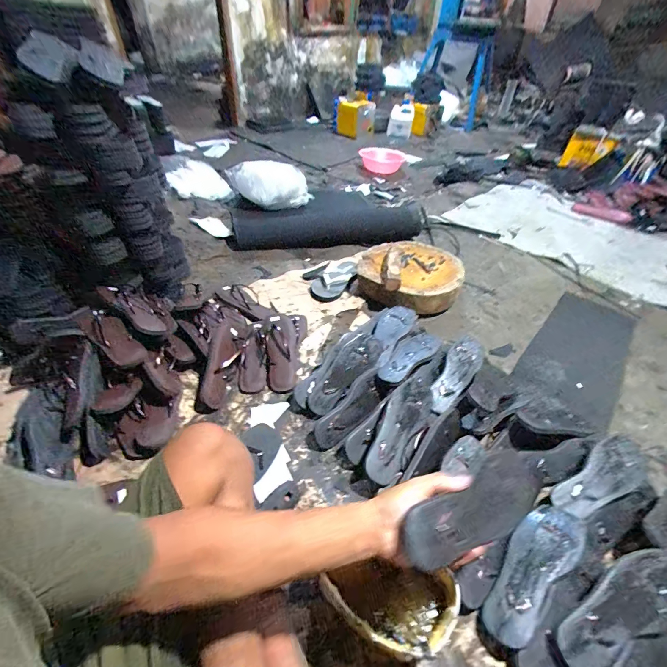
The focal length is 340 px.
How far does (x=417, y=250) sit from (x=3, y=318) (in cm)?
124.1

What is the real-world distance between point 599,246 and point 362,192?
1.16 m

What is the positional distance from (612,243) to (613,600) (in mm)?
1478

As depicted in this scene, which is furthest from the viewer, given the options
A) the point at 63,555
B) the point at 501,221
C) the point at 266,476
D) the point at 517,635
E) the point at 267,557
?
the point at 501,221

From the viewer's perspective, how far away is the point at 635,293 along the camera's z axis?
4.065ft

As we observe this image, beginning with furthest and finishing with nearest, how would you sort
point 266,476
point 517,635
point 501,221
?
1. point 501,221
2. point 266,476
3. point 517,635

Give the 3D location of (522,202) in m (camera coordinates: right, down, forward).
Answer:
(0.979, -0.678, 1.748)

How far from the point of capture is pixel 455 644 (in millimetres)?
505

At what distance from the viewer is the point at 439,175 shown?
211.0cm

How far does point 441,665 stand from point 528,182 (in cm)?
222.7

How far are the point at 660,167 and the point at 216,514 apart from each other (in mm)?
2518

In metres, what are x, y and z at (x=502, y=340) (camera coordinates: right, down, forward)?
(0.506, 0.020, 1.008)

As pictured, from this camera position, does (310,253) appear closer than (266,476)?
No

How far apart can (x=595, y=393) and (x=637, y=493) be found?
0.947 feet

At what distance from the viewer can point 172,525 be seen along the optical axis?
1.129ft

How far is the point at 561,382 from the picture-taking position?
90.9cm

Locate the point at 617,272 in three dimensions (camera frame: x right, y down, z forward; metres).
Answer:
(1.119, -0.241, 1.326)

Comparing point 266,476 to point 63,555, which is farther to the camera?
point 266,476

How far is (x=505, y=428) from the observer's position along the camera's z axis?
2.412 ft

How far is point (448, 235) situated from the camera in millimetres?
1498

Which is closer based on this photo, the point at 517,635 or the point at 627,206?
the point at 517,635

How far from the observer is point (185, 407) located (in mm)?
766

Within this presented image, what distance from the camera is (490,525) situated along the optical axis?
0.41 meters
